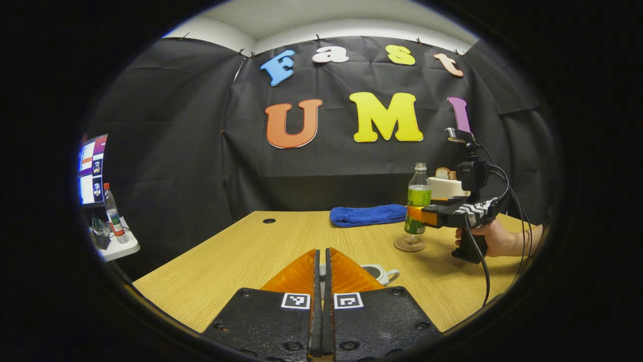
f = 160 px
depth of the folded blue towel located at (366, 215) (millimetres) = 552
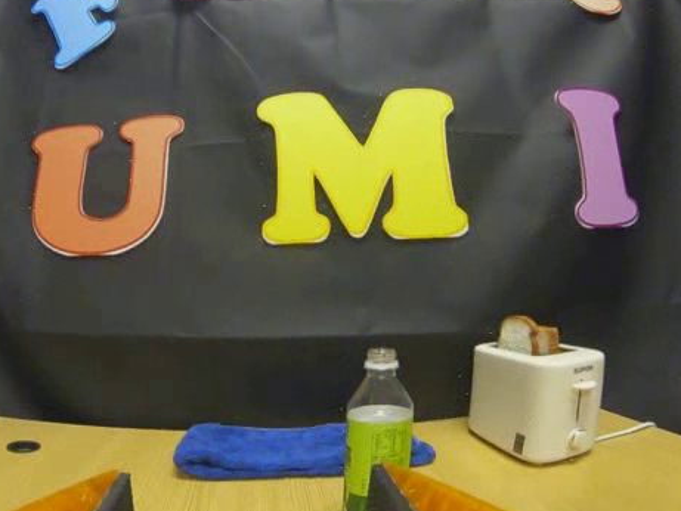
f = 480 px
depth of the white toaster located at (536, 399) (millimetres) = 498
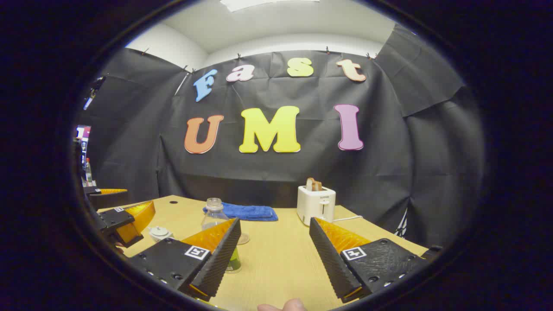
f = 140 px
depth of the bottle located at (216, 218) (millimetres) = 213
